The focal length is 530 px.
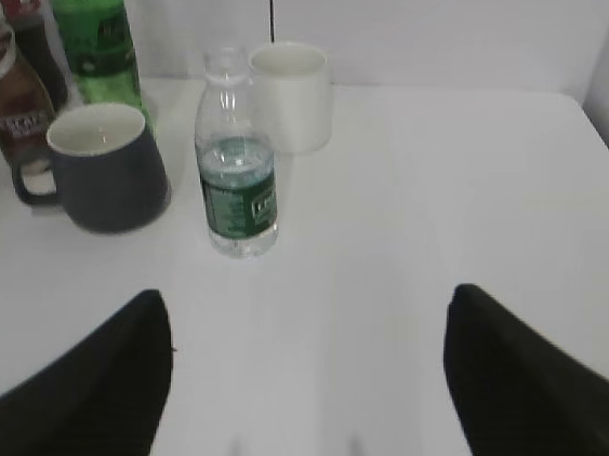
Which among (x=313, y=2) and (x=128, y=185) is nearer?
(x=128, y=185)

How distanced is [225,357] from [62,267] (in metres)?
0.161

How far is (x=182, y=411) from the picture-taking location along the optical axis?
0.338 meters

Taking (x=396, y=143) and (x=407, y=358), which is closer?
(x=407, y=358)

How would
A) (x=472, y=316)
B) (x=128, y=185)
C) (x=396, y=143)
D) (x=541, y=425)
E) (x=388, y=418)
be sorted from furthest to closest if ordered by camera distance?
(x=396, y=143) → (x=128, y=185) → (x=388, y=418) → (x=472, y=316) → (x=541, y=425)

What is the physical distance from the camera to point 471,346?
10.5 centimetres

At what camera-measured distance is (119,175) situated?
416 mm

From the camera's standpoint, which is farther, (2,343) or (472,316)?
(2,343)

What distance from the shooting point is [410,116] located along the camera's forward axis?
582 mm

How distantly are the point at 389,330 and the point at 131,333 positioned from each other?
0.979 ft

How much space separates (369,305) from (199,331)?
4.88 inches

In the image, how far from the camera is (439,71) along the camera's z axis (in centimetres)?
61.7

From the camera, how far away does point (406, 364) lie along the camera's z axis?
35.7 cm

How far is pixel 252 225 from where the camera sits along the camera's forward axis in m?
0.402

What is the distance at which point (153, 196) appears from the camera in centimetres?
45.0

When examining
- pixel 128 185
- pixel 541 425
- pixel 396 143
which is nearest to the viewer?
pixel 541 425

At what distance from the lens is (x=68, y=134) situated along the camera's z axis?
43.5 centimetres

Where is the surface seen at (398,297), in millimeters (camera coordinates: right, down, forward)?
(71, 52, 397)

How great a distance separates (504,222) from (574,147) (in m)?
0.146

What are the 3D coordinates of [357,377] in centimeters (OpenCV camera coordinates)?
(3.5, 9.8, 35.1)

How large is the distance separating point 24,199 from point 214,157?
195mm

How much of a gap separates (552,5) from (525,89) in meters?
0.095

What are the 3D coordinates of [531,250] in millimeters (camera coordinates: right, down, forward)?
(184, 18, 428)
